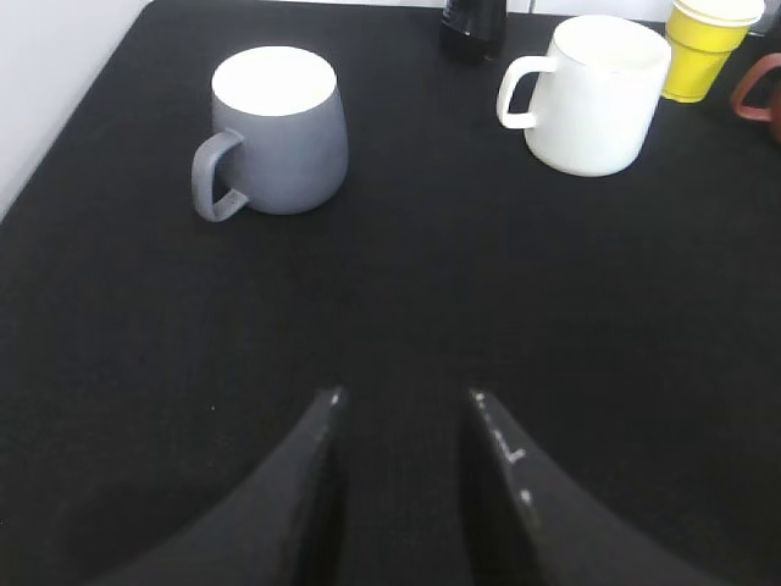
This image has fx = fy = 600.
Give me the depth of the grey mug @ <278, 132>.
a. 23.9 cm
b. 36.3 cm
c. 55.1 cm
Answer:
b
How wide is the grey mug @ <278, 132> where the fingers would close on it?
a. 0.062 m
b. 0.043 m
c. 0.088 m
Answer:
c
